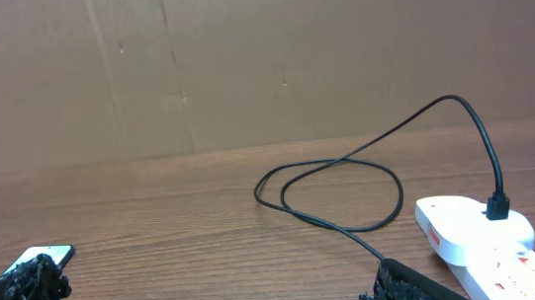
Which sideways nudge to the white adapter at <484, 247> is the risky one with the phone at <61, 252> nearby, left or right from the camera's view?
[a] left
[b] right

a

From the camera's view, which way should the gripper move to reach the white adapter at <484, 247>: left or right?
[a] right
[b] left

a

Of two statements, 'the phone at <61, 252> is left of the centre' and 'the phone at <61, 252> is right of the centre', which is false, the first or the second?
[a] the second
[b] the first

a

